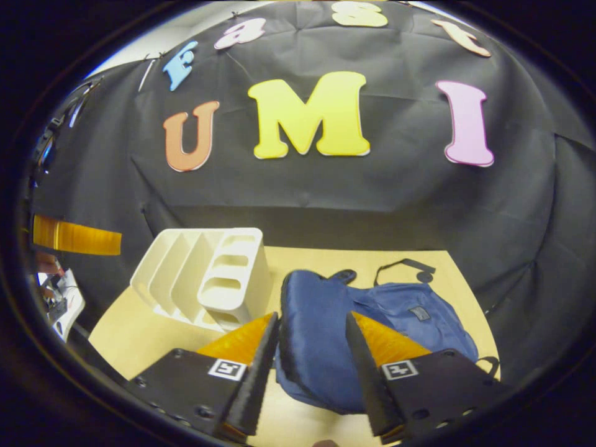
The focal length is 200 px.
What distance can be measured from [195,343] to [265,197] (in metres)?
0.552

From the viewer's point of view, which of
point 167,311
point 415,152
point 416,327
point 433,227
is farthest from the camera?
point 433,227

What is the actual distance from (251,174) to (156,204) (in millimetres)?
458

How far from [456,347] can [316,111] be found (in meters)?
0.748

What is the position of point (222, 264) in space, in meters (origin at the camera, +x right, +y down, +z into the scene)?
(-0.173, 0.101, 0.435)

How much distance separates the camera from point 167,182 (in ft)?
2.389

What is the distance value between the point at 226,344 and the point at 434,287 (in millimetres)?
590

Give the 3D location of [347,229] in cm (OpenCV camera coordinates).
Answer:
(16.3, 1.9, 66.2)

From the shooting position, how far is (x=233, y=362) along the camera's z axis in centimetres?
6.4

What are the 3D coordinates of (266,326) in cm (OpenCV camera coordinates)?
(-2.1, 7.3, 11.4)

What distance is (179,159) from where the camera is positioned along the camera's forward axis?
2.251ft

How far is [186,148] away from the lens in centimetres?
66.5

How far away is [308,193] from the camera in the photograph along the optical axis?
64.3cm

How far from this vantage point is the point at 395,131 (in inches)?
18.75

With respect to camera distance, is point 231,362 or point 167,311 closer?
point 231,362

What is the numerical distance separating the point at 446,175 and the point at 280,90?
57.4cm

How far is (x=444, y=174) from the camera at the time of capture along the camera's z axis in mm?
476

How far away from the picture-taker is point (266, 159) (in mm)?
634

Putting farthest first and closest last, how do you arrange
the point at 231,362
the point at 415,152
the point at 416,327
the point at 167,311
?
the point at 415,152 → the point at 167,311 → the point at 416,327 → the point at 231,362

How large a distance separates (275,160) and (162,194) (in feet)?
1.778

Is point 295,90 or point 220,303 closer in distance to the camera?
point 220,303

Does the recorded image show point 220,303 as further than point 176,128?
No

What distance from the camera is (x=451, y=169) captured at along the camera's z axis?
460 mm
